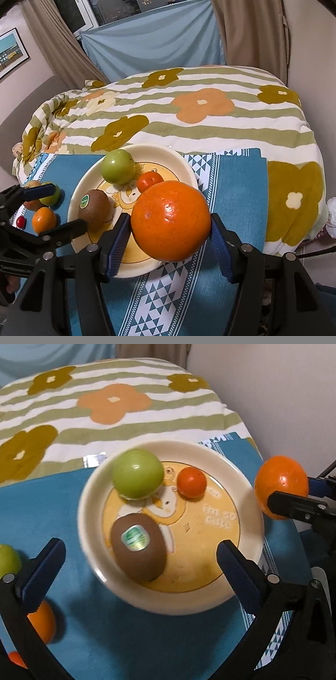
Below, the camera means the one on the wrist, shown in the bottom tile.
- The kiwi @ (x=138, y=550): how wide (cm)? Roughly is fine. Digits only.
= 4
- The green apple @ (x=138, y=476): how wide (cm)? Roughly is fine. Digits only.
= 5
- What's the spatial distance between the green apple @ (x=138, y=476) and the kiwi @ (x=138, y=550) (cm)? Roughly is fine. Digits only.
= 7
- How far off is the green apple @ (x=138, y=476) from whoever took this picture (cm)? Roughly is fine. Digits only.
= 18
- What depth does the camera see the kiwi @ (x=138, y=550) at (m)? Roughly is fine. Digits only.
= 0.14
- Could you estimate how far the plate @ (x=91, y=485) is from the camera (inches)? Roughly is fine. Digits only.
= 7
